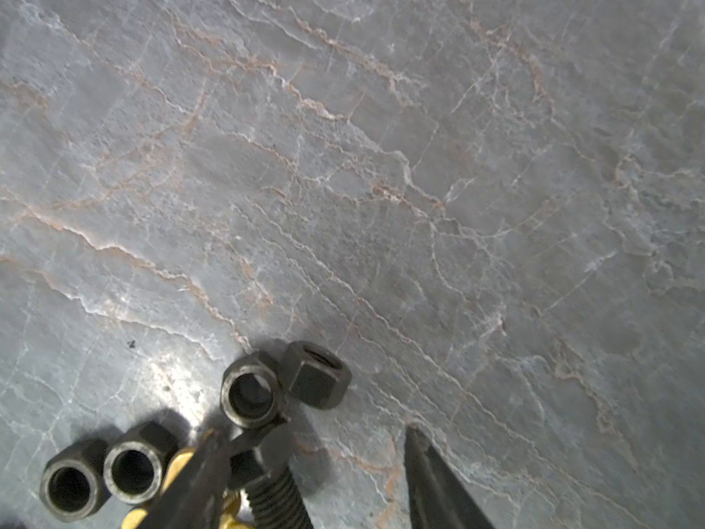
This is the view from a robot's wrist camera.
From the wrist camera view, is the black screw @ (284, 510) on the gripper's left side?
yes

